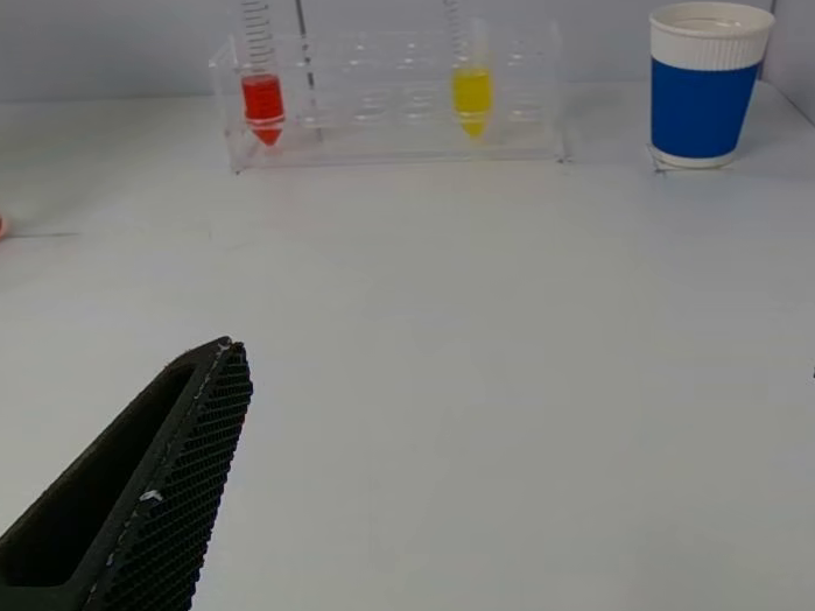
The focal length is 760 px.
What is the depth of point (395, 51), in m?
0.656
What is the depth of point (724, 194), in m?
0.486
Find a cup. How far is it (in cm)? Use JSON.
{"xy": [710, 36], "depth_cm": 45.4}
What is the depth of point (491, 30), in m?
0.644
